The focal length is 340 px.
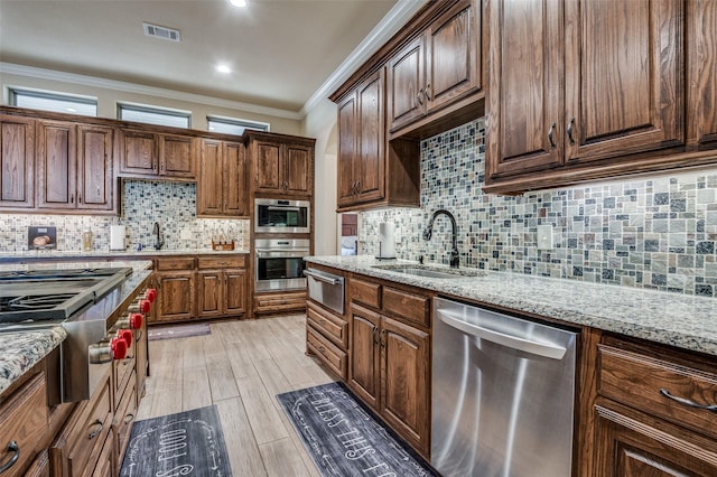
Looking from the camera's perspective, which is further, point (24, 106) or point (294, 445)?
point (24, 106)

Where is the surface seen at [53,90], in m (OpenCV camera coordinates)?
(-3.74, -1.82, 4.11)

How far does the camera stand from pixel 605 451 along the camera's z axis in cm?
94

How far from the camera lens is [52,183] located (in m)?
3.91

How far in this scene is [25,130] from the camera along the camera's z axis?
3795 mm

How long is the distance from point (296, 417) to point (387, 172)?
1826mm

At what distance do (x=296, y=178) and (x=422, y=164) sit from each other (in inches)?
102

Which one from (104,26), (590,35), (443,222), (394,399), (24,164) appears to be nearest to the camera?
(590,35)

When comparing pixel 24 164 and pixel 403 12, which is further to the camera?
pixel 24 164

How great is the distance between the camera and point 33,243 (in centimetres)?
407

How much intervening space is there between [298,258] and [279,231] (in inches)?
18.7

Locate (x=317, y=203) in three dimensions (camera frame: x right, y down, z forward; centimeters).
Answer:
(-60, -52, 494)

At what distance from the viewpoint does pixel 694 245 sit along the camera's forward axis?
1271 millimetres

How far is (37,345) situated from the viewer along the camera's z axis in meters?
0.67

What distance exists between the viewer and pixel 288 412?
2.21 m

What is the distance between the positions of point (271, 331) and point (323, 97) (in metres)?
3.17

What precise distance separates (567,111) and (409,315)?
1145 millimetres

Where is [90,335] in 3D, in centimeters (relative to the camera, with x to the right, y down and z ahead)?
(-68, 24, 85)

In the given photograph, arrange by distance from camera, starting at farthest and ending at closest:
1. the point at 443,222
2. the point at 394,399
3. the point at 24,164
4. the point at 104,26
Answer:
the point at 24,164, the point at 104,26, the point at 443,222, the point at 394,399

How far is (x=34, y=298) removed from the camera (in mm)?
1064

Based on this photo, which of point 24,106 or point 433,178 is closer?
point 433,178

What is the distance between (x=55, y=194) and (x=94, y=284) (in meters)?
3.61

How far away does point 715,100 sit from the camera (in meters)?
0.99
